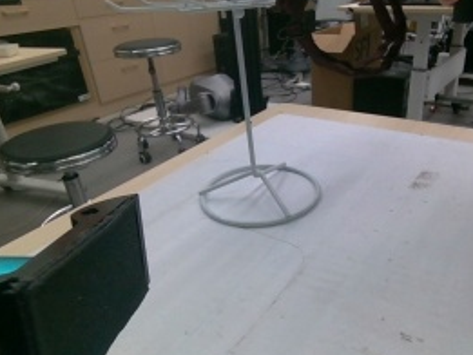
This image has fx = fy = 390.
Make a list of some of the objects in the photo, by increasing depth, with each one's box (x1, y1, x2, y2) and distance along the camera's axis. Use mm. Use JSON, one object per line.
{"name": "black round stool", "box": [114, 38, 205, 163], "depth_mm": 2240}
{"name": "black computer tower", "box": [353, 65, 410, 118], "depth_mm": 2251}
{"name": "cardboard box", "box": [310, 22, 381, 110], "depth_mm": 2279}

